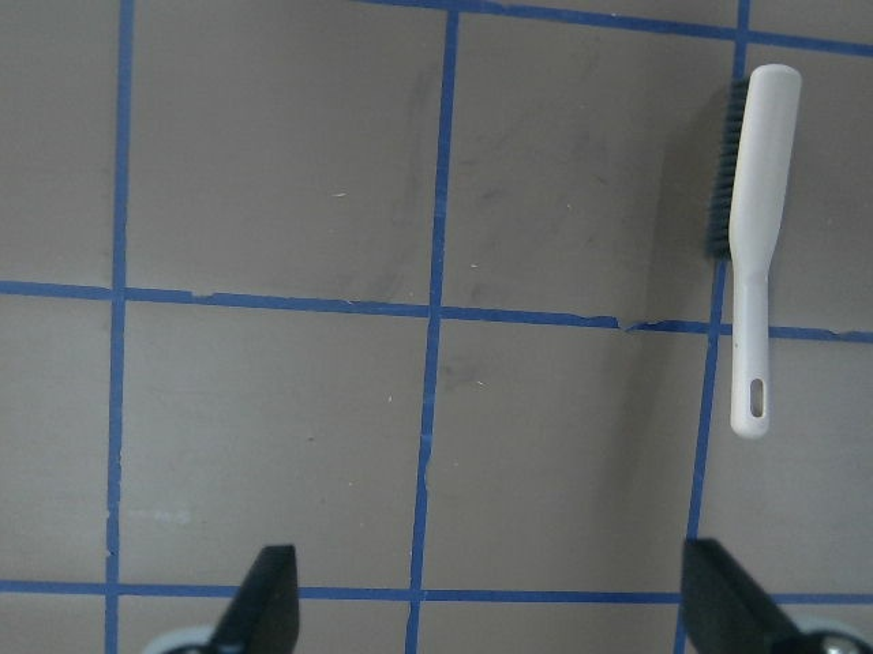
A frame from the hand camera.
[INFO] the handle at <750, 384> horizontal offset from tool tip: right: 21.2 cm
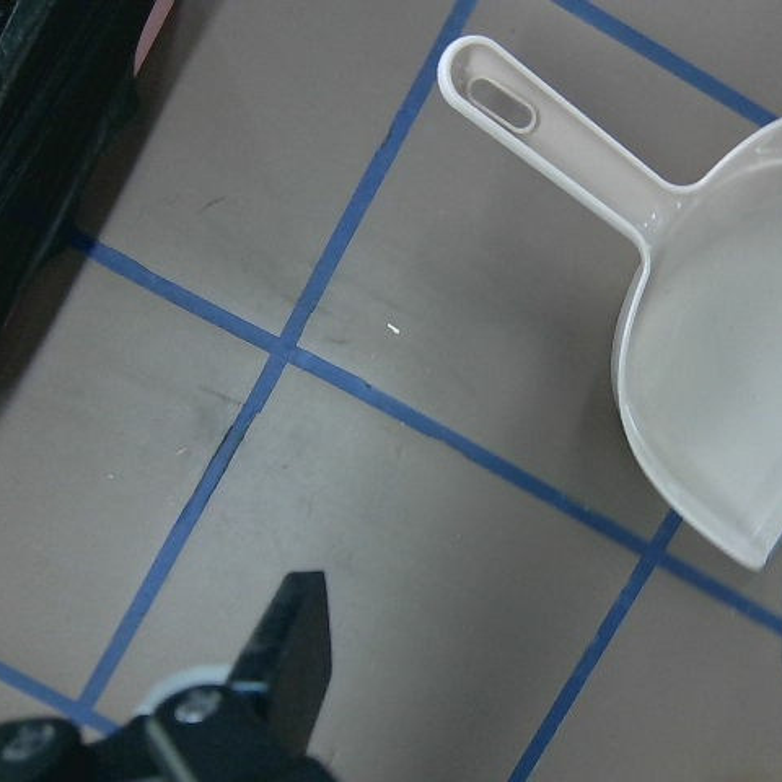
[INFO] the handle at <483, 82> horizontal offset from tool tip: left: 2.8 cm
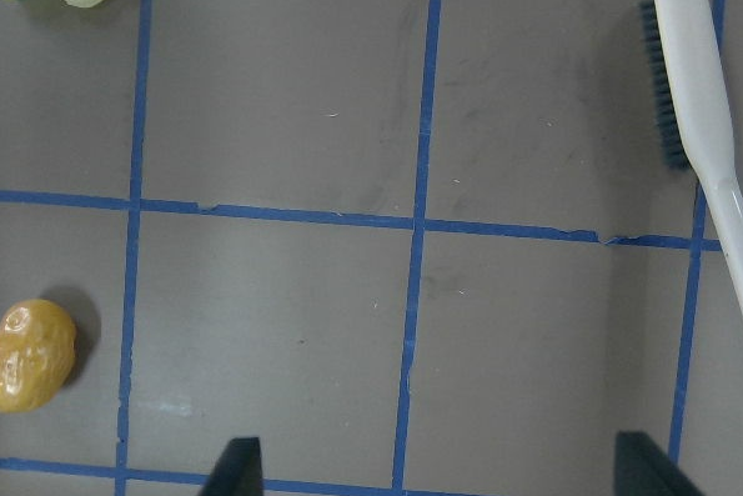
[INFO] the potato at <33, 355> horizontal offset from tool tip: left: 30.2 cm
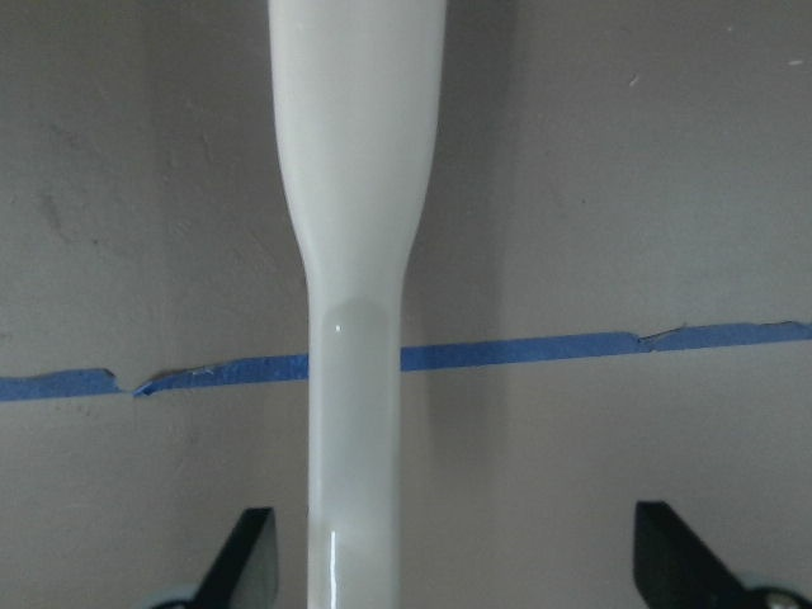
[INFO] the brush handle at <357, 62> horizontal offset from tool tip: left: 2.3 cm
